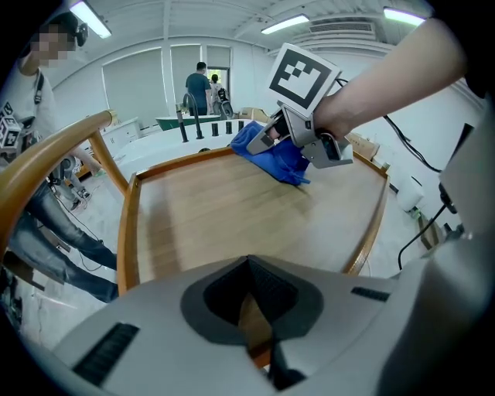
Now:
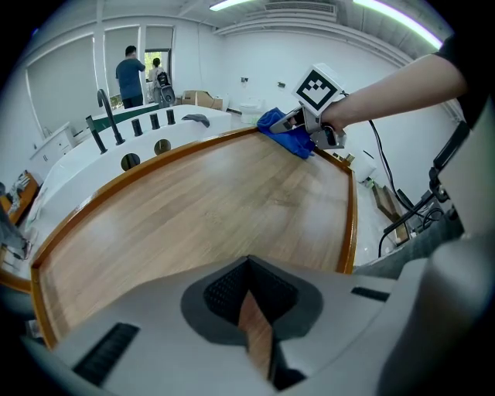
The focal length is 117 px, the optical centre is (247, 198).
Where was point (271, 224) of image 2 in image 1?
[332, 183]
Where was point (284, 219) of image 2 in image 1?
[339, 183]
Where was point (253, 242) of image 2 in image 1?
[323, 187]
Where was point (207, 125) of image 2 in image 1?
hidden
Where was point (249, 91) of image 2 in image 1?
hidden
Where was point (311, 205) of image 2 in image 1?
[355, 183]
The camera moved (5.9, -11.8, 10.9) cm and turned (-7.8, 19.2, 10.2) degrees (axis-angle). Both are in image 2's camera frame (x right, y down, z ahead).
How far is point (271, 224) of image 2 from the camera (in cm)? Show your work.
Same point in image 1: (332, 183)
Lens distortion: too large to triangulate
Depth ≈ 13.8 cm
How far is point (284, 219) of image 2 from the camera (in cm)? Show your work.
Same point in image 1: (339, 183)
Lens distortion: too large to triangulate
Depth ≈ 14.7 cm
